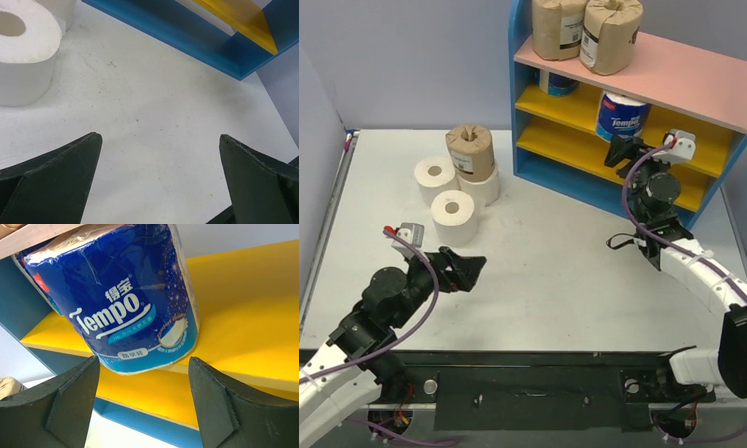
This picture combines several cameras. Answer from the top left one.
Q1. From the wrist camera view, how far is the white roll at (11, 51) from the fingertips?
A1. about 194mm

